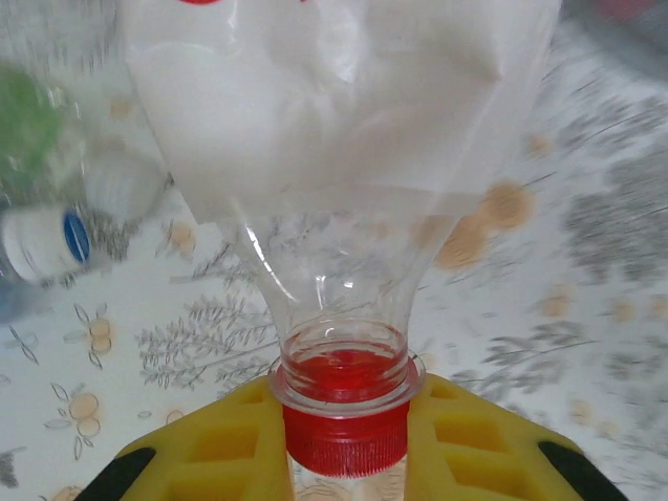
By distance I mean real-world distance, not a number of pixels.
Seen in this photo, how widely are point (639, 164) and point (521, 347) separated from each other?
0.517 ft

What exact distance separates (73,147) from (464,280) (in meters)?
0.228

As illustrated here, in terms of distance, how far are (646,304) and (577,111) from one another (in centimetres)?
13.5

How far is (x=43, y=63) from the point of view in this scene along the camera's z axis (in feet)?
0.736

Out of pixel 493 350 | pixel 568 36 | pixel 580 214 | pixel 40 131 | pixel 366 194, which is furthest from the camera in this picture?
pixel 568 36

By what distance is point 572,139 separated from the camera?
0.270m

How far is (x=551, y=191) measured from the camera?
10.23 inches

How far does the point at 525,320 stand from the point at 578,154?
12.0cm

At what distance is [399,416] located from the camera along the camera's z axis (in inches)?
3.02

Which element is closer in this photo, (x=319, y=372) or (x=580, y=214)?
(x=319, y=372)

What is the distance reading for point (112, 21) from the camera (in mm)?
235

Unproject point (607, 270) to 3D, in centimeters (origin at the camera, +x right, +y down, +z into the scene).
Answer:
(17.4, 1.3, 25.5)

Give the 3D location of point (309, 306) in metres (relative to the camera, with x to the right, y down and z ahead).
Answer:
(-0.005, 0.011, 0.077)

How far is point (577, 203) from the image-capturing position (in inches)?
10.28

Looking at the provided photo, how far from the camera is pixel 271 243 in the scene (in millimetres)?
70

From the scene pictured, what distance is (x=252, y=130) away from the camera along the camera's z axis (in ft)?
0.199

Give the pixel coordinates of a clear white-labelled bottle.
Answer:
(345, 251)

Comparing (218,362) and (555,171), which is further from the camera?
(555,171)
